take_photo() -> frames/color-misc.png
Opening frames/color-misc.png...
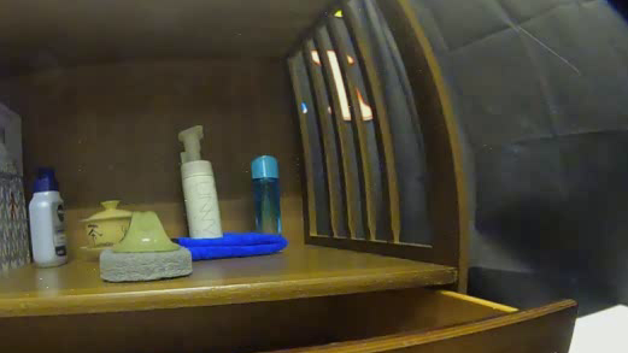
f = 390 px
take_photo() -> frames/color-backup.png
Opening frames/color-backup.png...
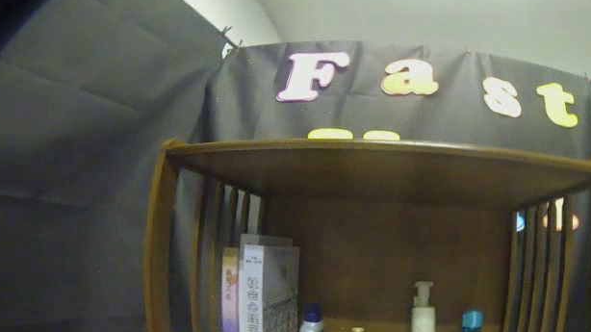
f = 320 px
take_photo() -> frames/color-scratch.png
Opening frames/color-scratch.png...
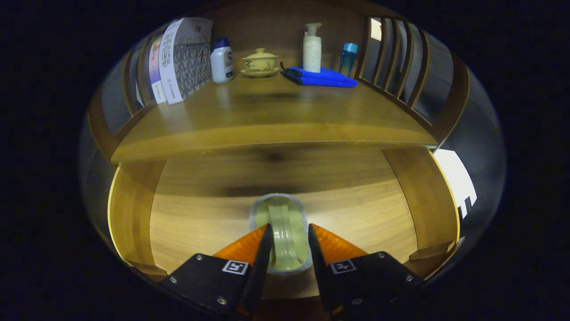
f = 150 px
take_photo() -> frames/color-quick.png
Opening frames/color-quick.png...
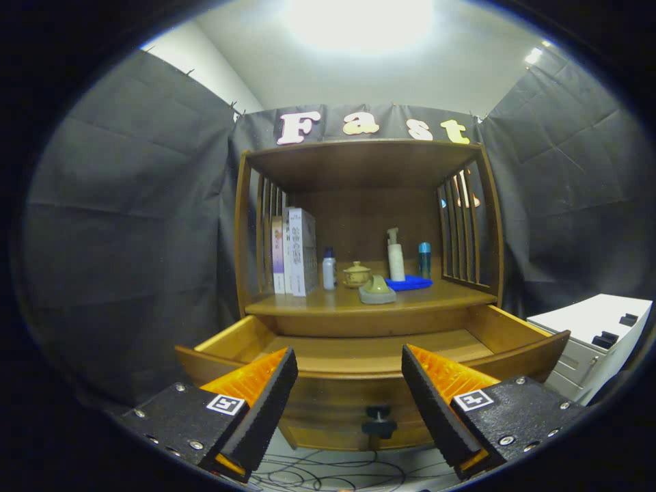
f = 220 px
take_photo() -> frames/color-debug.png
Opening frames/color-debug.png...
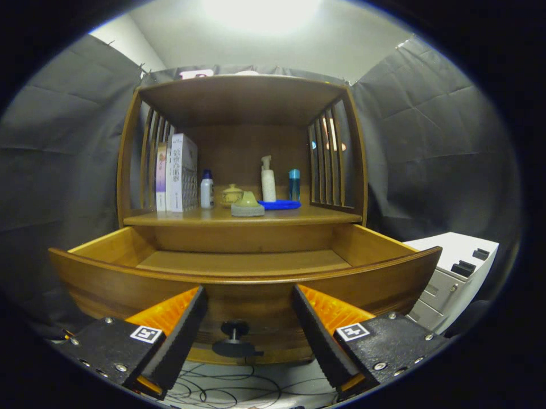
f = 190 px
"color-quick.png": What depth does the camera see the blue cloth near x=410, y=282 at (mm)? around 552 millimetres
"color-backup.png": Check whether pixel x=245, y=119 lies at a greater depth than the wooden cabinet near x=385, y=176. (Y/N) Y
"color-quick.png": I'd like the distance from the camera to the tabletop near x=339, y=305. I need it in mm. around 449 millimetres
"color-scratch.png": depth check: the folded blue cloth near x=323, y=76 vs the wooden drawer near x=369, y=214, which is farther the folded blue cloth
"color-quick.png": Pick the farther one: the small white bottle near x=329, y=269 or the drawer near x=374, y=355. the small white bottle
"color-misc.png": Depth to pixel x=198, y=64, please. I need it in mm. around 624 millimetres
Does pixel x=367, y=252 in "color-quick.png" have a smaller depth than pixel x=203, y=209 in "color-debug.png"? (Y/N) N
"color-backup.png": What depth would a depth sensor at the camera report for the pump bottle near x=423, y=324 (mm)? around 435 millimetres
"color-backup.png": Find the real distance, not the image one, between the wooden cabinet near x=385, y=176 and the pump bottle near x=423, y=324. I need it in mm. around 304 millimetres
